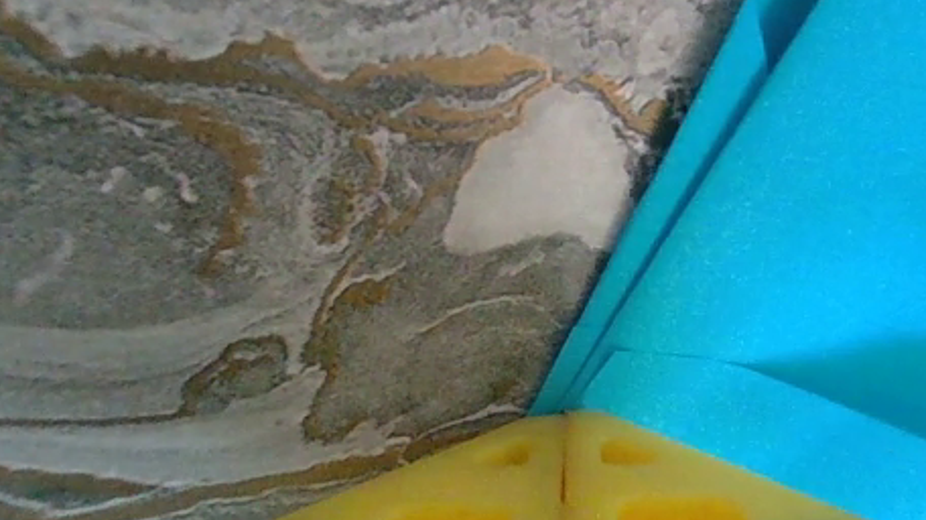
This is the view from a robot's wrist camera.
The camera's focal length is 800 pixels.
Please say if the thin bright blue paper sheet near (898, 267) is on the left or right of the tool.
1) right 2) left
1)
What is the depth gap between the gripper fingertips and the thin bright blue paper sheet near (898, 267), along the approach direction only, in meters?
0.016 m
